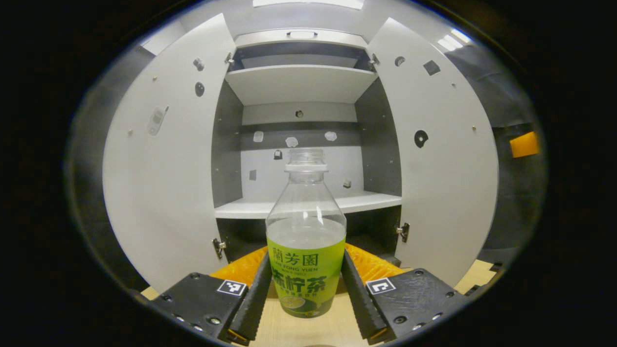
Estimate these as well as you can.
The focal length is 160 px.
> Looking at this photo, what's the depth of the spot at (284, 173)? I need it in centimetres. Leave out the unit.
57.1
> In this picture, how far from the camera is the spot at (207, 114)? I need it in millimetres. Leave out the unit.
261
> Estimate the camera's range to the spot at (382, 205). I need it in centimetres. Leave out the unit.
31.6
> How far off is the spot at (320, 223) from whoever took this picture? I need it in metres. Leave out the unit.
0.093
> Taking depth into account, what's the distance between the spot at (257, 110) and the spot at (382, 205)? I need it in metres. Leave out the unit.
0.580
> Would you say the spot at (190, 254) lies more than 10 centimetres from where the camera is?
Yes.
